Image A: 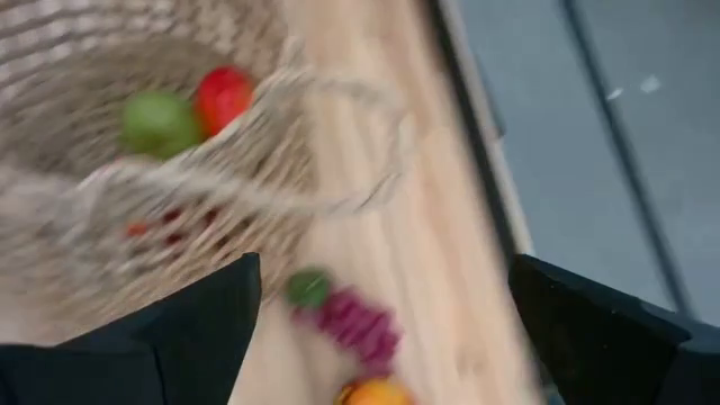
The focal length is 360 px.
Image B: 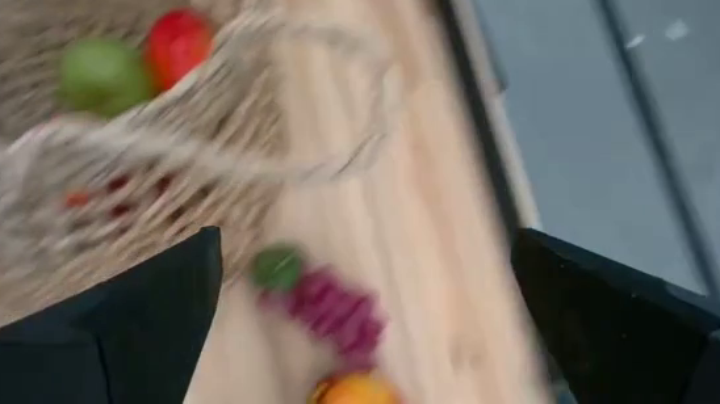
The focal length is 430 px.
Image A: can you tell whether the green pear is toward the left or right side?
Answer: left
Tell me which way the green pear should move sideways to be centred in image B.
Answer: right
